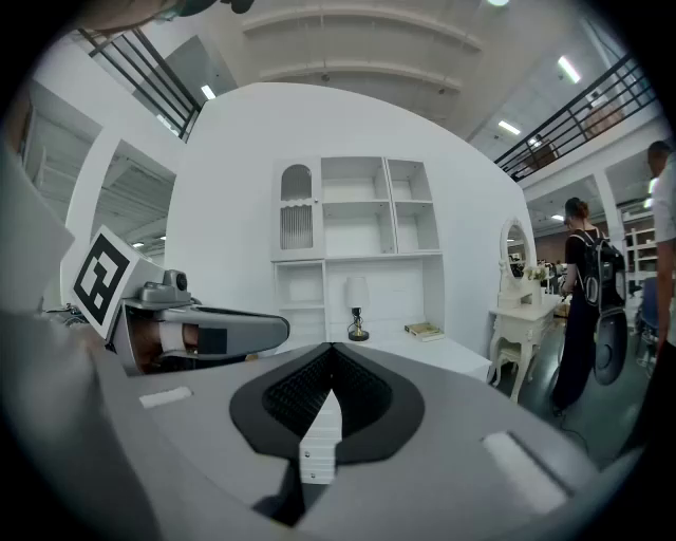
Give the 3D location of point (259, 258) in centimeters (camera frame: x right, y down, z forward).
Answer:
(-55.3, -5.5, 108.7)

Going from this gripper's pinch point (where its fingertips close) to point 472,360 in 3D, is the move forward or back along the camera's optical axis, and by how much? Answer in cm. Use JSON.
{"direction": "forward", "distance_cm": 40.2}

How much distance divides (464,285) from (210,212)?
7.144 ft

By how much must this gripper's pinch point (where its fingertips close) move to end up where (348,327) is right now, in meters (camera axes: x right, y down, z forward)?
(0.090, 0.365, 0.941)

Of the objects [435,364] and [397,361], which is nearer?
[397,361]

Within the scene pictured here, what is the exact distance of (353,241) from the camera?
108.6 centimetres

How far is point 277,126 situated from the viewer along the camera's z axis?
115.7 cm

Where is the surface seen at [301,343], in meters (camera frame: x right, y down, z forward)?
(-0.204, 0.464, 0.882)

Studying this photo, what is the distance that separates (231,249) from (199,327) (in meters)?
1.24

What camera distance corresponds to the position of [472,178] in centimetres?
111.4

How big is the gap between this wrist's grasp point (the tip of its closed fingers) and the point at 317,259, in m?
0.74

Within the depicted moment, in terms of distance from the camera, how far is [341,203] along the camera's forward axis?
870 mm

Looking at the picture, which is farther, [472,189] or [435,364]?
[472,189]

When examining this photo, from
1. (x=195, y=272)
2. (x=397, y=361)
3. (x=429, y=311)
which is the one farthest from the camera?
(x=195, y=272)

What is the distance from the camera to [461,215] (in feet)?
3.60

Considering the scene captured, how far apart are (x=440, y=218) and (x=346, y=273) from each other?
863 mm

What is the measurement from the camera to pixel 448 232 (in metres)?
1.09

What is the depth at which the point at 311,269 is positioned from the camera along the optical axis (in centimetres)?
108.3

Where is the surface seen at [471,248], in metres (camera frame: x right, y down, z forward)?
(1.124, -0.141, 1.084)

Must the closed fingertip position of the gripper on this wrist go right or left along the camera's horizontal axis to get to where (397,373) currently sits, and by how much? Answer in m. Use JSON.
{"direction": "right", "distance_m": 0.034}

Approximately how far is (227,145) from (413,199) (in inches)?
69.92

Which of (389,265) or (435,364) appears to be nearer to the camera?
(435,364)

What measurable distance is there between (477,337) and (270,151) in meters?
2.41

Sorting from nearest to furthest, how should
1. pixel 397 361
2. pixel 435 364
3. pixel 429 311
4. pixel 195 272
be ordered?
1. pixel 397 361
2. pixel 435 364
3. pixel 429 311
4. pixel 195 272

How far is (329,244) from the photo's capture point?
3.562ft

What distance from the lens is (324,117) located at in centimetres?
115.8

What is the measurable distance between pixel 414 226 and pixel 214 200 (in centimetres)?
163.9
